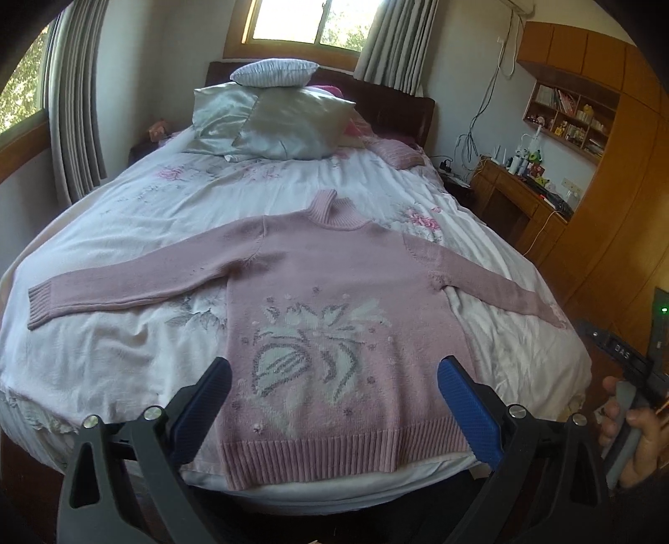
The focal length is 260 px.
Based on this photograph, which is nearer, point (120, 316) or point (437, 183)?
point (120, 316)

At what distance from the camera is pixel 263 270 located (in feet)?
1.572

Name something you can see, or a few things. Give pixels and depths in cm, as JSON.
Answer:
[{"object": "bed", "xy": [126, 355], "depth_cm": 27.9}]

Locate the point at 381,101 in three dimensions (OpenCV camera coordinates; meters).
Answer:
(0.365, -1.406, 1.588)

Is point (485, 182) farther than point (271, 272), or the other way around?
point (485, 182)

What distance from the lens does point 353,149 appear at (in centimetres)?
117.3

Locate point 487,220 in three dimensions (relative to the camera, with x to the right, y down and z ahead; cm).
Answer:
(151.5, -62.5, 215.0)

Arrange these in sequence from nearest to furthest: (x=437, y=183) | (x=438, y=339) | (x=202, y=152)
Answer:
(x=438, y=339), (x=202, y=152), (x=437, y=183)

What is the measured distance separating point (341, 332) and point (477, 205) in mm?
2394

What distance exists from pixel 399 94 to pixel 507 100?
4.064 ft

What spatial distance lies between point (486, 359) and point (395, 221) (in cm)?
45.2

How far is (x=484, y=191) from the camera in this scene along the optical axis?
205.4cm

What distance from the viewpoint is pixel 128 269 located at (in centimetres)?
38.0

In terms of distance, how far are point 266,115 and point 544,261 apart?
201.4 centimetres

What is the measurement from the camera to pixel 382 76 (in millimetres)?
1449

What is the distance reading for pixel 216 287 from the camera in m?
0.427

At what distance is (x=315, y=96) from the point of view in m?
0.961

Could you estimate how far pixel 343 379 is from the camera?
1.157ft
